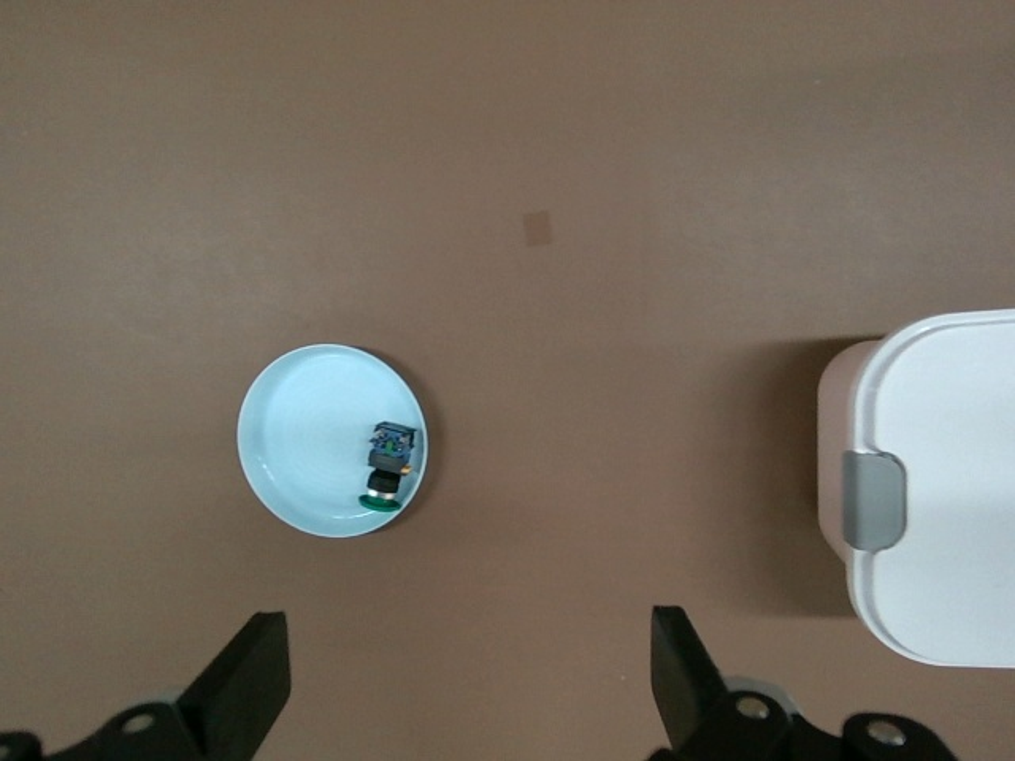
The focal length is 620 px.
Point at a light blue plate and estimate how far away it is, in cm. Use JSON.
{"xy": [294, 422], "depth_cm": 59.1}
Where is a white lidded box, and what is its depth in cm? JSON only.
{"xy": [952, 476], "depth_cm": 39.0}
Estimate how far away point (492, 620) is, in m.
0.594
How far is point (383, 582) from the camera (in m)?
0.603
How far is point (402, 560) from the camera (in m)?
0.598
